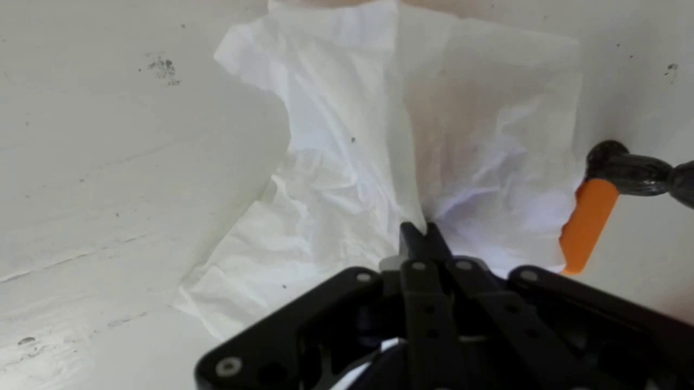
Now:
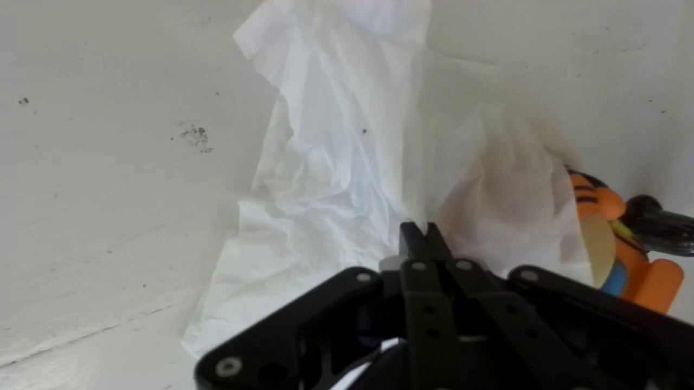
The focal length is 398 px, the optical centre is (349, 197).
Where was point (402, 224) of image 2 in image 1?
moved
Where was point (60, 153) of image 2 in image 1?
[29, 80]
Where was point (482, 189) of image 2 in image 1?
[443, 120]
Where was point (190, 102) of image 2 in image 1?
[156, 33]
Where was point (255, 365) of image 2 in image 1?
on the gripper
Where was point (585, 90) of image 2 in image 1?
[552, 33]
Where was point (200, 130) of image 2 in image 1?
[167, 62]
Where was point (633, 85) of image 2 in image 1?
[601, 29]
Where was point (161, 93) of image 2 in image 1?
[126, 24]
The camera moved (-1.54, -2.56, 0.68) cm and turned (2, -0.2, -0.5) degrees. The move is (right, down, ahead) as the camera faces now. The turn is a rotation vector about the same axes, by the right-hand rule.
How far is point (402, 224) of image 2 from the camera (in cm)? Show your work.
In image 1: it moved, so can't triangulate
Depth ~ 16.6 cm
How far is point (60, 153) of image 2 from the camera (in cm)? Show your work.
In image 1: (29, 80)
Lens distortion: small
With the camera's turn undone = (29, 80) rotated by (-2, 0.2, 0.5) degrees = (35, 93)
Disparity in y = 93 - 153 = -60 px
Pixels from centre = 93 - 197 = -104 px
Depth = (focal length * move down - pixels from centre * move ahead) / disparity = (398 * (-2.56) - (-104) * 0.68) / (-60) = (-1018.88 - (-70.72)) / (-60) = -948.16 / (-60) = 15.8 cm
